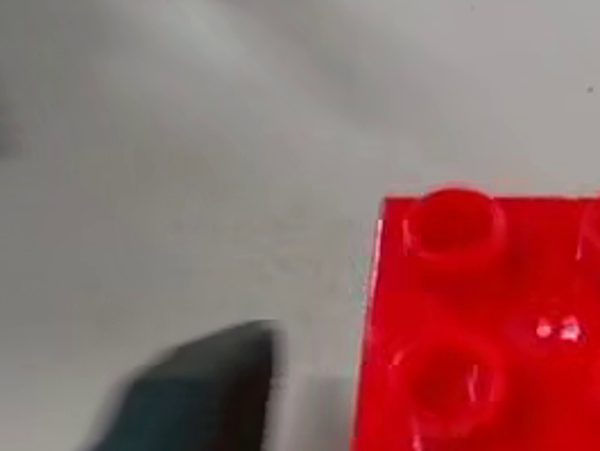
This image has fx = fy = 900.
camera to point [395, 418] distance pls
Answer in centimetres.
7.7 centimetres.
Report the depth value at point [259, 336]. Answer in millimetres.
102 millimetres.
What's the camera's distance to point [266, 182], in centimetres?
14.4 centimetres.
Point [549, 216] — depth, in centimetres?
8.9 centimetres.
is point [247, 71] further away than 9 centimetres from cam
Yes.
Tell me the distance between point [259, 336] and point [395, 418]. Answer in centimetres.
2.8 centimetres.
